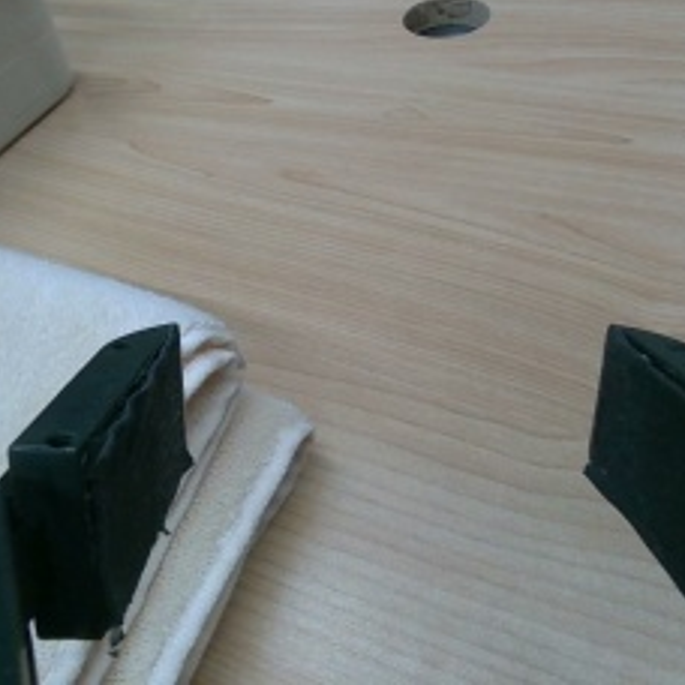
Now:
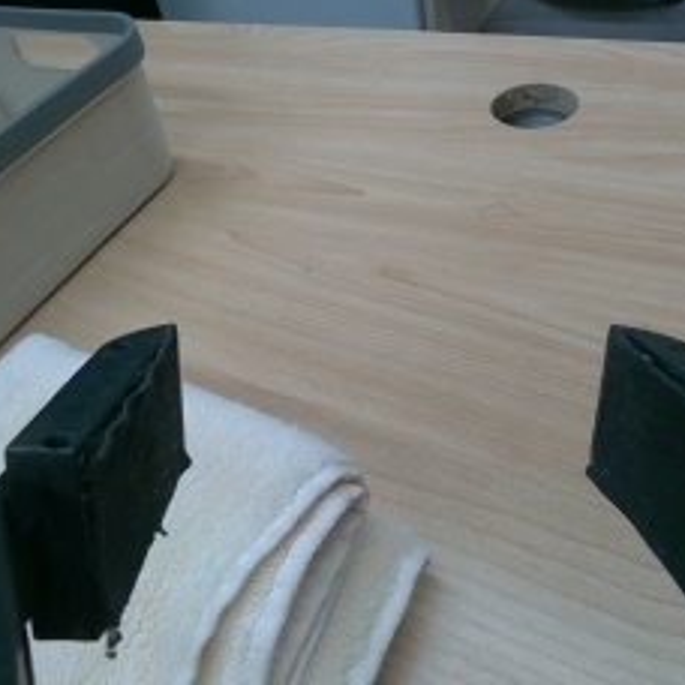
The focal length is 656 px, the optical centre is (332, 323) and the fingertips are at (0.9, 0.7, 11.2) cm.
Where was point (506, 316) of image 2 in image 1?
[407, 211]
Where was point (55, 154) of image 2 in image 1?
out of view
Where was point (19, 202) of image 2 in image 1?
out of view
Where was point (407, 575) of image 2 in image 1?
[285, 446]
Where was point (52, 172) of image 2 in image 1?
out of view
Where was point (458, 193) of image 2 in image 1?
[365, 99]
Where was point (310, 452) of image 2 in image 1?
[196, 339]
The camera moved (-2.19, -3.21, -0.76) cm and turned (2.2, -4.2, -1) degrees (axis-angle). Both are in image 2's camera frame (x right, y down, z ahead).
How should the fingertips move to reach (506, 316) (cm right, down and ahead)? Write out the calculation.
In image 1: (407, 211)
Lens distortion: small
With the camera's turn undone = (407, 211) rotated by (-2.2, 4.2, 1) degrees = (457, 237)
Disparity in y = 237 - 316 = -79 px
Pixels from centre = 237 - 323 = -86 px
Depth = (focal length * move down - pixels from centre * move ahead) / disparity = (656 * (-3.21) - (-86) * (-0.76)) / (-79) = (-2105.76 - 65.36) / (-79) = -2171.12 / (-79) = 27.5 cm
Right of the camera = (x - centre x) * depth / focal length = (506 - 332) * 27.5 / 656 = 7.3 cm
Down from the camera = (y - centre y) * depth / focal length = (316 - 323) * 27.5 / 656 = -0.3 cm
Offset = (right, down, depth) - fingertips = (7.3, -0.3, 27.5) - (0.9, 0.7, 11.2) = (6.4, -1.0, 16.3) cm
Between the fingers? no
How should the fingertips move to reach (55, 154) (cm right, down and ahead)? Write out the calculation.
In image 1: out of view, so can't triangulate
Depth ~ 31.2 cm
Right of the camera = (x - centre x) * depth / focal length = (55 - 332) * 31.2 / 656 = -13.2 cm
Down from the camera = (y - centre y) * depth / focal length = (154 - 323) * 31.2 / 656 = -8.0 cm
Offset = (right, down, depth) - fingertips = (-13.2, -8.0, 31.2) - (0.9, 0.7, 11.2) = (-14.1, -8.7, 20.0) cm
Between the fingers? no
